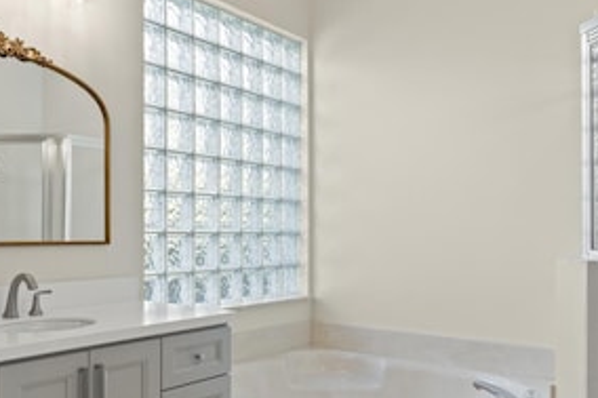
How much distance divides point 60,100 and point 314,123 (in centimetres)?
169

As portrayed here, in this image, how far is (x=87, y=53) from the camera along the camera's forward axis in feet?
7.86

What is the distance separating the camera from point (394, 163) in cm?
341

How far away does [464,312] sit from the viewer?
3175mm

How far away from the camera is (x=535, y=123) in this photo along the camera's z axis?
3035mm

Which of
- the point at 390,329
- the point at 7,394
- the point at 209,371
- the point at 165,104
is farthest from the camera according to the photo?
the point at 390,329

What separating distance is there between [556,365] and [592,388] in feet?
0.57

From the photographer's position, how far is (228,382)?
87.7 inches

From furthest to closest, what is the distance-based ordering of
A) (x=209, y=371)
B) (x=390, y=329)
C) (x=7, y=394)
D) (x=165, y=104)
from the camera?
(x=390, y=329), (x=165, y=104), (x=209, y=371), (x=7, y=394)

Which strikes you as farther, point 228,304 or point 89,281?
point 228,304

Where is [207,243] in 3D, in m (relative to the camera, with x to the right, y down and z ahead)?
(-0.44, 0.21, 3.02)

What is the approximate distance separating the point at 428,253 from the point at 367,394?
0.74 meters

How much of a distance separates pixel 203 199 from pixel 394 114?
1078 mm

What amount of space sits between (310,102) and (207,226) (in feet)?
3.44

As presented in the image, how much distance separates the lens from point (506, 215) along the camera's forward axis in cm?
310

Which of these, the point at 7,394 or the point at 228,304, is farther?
the point at 228,304

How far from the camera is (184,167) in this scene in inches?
115

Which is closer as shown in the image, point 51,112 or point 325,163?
point 51,112

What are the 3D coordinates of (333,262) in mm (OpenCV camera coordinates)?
(167, 344, 3546)

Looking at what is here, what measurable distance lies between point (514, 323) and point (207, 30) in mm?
1927

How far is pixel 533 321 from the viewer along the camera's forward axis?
9.80 ft

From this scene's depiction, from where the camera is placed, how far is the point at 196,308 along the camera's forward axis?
230cm

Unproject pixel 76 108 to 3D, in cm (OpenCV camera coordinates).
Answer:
(-83, -34, 233)
